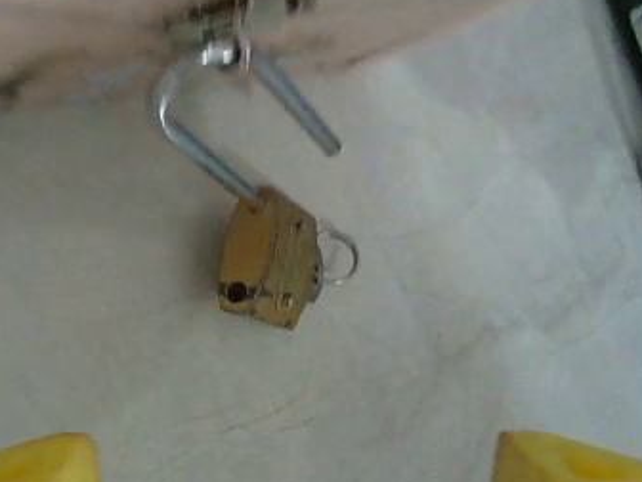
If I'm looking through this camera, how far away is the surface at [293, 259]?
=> 7.1 inches
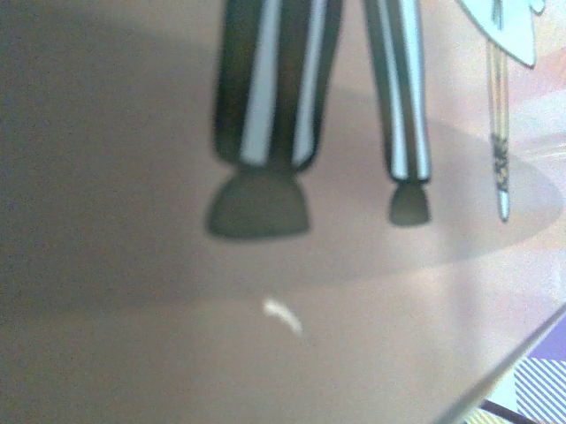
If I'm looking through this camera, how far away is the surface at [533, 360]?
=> 21.7 inches
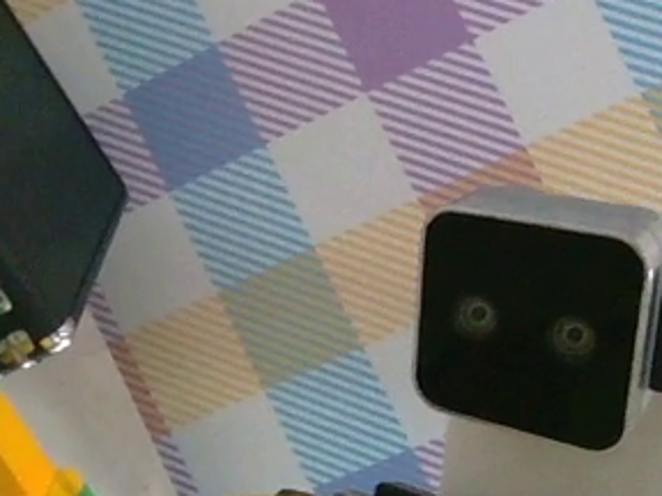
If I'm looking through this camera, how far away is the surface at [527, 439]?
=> 7.0 inches
